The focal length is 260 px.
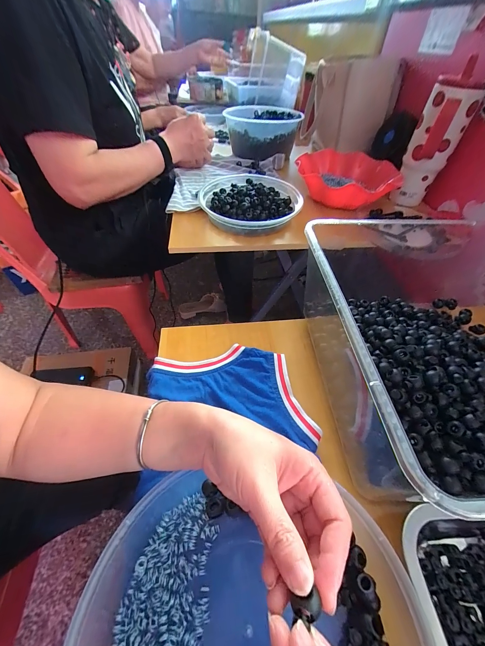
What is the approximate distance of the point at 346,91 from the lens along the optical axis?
0.90m

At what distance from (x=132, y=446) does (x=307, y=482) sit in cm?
14.4

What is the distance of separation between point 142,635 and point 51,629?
2.051ft

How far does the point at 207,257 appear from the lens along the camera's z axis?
3.862 feet

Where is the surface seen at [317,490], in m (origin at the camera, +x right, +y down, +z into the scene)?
(0.050, 0.112, 0.170)

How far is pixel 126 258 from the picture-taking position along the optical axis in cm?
63.9

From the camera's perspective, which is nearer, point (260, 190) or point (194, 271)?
point (260, 190)

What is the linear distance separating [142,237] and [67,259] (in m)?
0.21

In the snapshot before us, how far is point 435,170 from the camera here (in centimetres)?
63.6

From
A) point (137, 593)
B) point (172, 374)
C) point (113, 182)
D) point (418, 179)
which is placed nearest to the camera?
point (137, 593)

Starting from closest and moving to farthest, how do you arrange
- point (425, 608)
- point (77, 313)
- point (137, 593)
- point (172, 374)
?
point (425, 608)
point (137, 593)
point (172, 374)
point (77, 313)

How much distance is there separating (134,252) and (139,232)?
53 millimetres

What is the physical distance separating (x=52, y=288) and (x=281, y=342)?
683mm

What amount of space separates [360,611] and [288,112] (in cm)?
133.3

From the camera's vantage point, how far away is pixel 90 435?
0.23 metres

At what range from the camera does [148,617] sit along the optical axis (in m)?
0.19

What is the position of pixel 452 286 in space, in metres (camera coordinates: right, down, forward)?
(0.507, -0.089, 0.616)

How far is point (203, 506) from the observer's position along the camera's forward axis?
23.2 cm

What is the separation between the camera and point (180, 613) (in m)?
0.19

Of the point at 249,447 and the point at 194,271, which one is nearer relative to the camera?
the point at 249,447

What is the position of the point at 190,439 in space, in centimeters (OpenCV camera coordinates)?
(-4.1, 9.3, 20.2)

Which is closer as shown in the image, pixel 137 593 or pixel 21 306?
pixel 137 593

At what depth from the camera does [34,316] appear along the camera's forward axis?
1.19m
